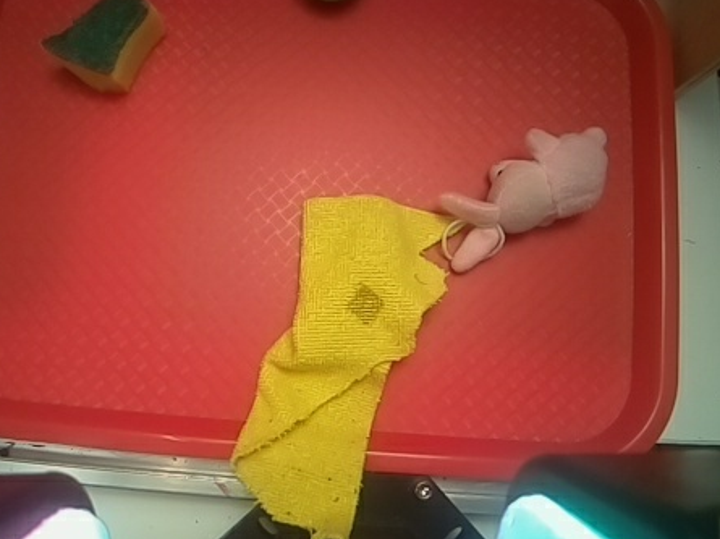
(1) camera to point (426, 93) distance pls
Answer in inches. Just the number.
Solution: 12.8
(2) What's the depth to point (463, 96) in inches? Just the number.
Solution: 12.9
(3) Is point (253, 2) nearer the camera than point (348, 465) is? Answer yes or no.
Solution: no
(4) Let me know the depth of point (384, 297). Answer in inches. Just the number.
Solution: 11.1
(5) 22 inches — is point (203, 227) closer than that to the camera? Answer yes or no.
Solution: yes
